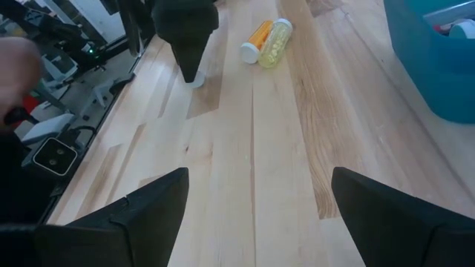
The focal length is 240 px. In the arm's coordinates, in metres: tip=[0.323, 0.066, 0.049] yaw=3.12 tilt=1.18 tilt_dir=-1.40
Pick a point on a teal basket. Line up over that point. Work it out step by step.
Teal basket: pixel (436, 56)
Going straight down, the gripper lands at: (299, 232)
Gap right in the image ≈ 0.097 m
Gap up in the image ≈ 0.051 m
Image right, in the arm's axes = (cos(yaw), sin(yaw)) = (cos(3.12), sin(3.12)) = (-1.000, 0.022)
Image up, in the arm's axes = (-sin(yaw), cos(yaw)) = (-0.022, -1.000)
Move = gap right · image right + gap up · image up = 0.097 · (-1.000, 0.022) + 0.051 · (-0.022, -1.000) = (-0.098, -0.049) m
Goal = tip + move = (0.323, 0.066) + (-0.098, -0.049) = (0.225, 0.017) m
Length of the move = √((-0.098)² + (-0.049)²) = 0.110 m
Already lined up (within 0.02 m)? 0.110 ≥ 0.02, so no
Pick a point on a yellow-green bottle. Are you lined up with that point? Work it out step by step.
Yellow-green bottle: pixel (272, 49)
Going straight down, the gripper lands at: (299, 232)
Gap right in the image ≈ 0.010 m (as if seen from straight overhead; perspective puts the point's pixel left of the landing spot)
Gap up in the image ≈ 0.210 m
Image right, in the arm's axes = (cos(yaw), sin(yaw)) = (cos(3.12), sin(3.12)) = (-1.000, 0.022)
Image up, in the arm's axes = (-sin(yaw), cos(yaw)) = (-0.022, -1.000)
Move = gap right · image right + gap up · image up = 0.010 · (-1.000, 0.022) + 0.210 · (-0.022, -1.000) = (-0.015, -0.210) m
Goal = tip + move = (0.323, 0.066) + (-0.015, -0.210) = (0.308, -0.144) m
Length of the move = √((-0.015)² + (-0.210)²) = 0.211 m
Lined up (within 0.02 m)? 0.211 ≥ 0.02, so no
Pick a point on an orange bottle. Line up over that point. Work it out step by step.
Orange bottle: pixel (251, 47)
Going straight down, the gripper lands at: (299, 232)
Gap right in the image ≈ -0.013 m
Gap up in the image ≈ 0.216 m
Image right, in the arm's axes = (cos(yaw), sin(yaw)) = (cos(3.12), sin(3.12)) = (-1.000, 0.022)
Image up, in the arm's axes = (-sin(yaw), cos(yaw)) = (-0.022, -1.000)
Move = gap right · image right + gap up · image up = -0.013 · (-1.000, 0.022) + 0.216 · (-0.022, -1.000) = (0.008, -0.216) m
Goal = tip + move = (0.323, 0.066) + (0.008, -0.216) = (0.331, -0.150) m
Length of the move = √(0.008² + (-0.216)²) = 0.216 m
Already lined up (within 0.02 m)? 0.216 ≥ 0.02, so no
